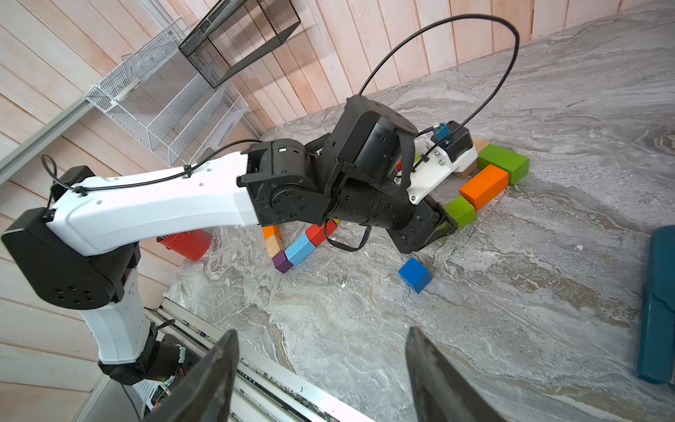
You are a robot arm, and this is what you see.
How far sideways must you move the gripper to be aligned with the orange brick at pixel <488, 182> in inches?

right by 9.5 inches

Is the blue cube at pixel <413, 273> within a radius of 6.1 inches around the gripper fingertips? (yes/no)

no

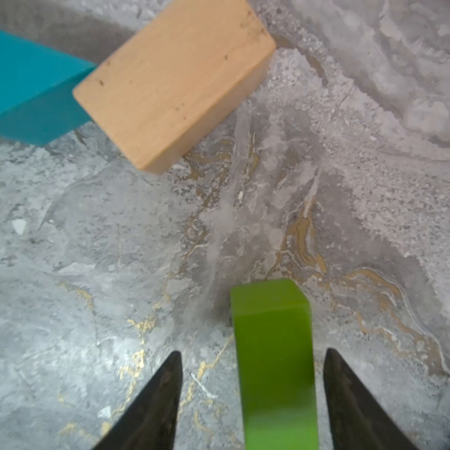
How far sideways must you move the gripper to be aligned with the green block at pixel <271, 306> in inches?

right by 0.2 inches

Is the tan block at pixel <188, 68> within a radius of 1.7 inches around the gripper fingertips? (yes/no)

no

